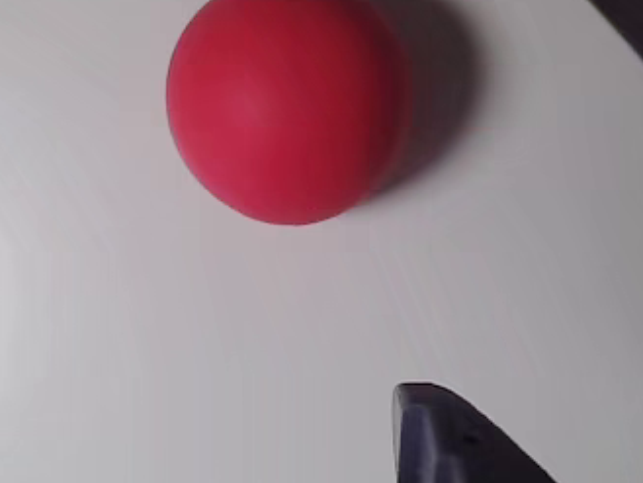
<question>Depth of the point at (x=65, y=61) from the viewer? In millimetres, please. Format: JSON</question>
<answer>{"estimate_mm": 291}</answer>
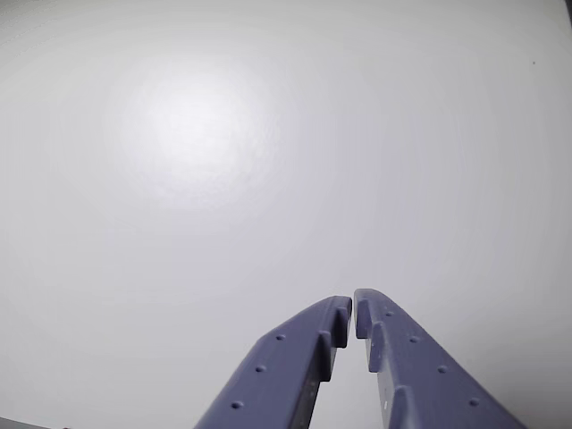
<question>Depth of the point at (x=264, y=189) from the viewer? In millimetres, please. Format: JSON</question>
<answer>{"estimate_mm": 302}</answer>
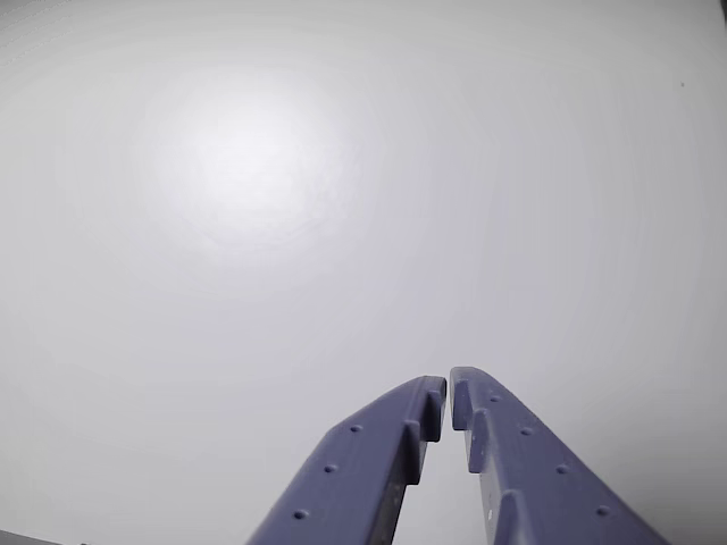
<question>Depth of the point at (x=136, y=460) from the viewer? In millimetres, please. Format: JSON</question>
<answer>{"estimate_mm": 291}</answer>
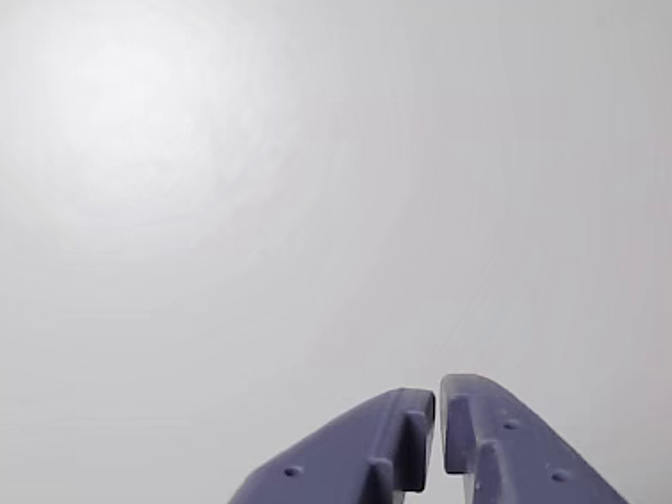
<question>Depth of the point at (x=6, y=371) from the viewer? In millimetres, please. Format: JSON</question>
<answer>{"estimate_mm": 304}</answer>
